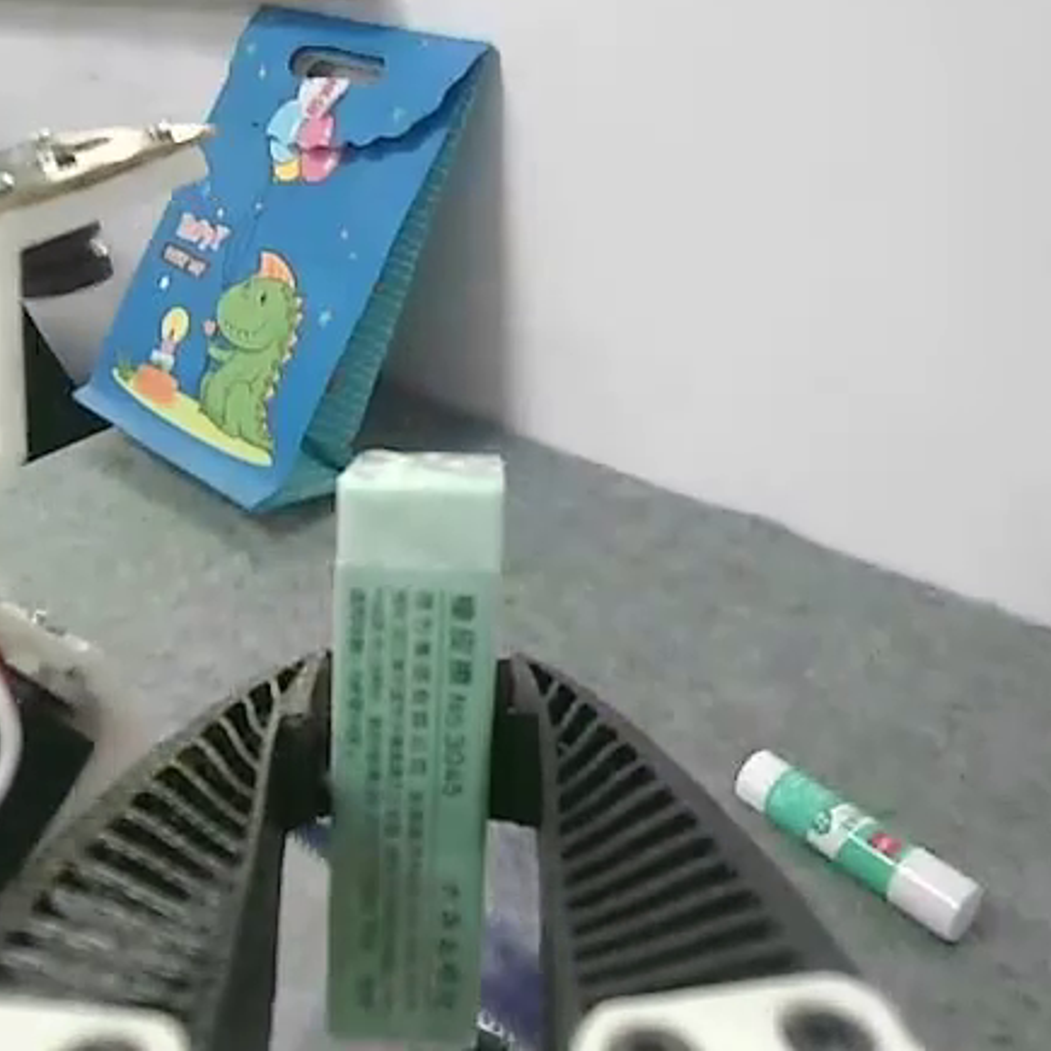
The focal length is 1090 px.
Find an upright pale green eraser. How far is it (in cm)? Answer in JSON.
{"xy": [409, 716], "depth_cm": 11.4}
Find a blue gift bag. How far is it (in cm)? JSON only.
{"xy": [295, 254], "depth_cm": 56.8}
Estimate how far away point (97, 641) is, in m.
0.487
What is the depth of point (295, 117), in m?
0.584
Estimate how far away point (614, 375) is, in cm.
56.3
